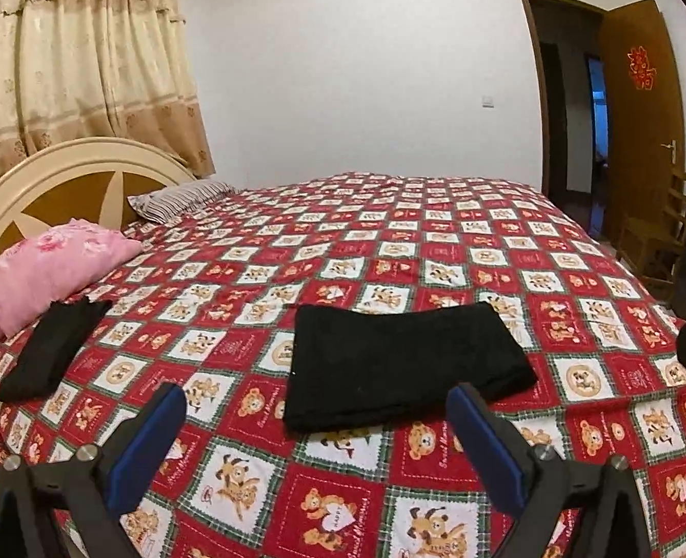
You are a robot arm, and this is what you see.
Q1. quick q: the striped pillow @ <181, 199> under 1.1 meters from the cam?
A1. No

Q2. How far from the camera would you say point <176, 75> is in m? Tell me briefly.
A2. About 1.527 meters.

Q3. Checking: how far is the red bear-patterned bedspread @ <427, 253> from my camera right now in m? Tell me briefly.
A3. Roughly 0.632 meters from the viewpoint.

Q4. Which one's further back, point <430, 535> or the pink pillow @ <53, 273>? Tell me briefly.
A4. The pink pillow @ <53, 273> sits farther back.

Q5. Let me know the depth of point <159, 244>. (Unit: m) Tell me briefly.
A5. Roughly 0.963 meters.

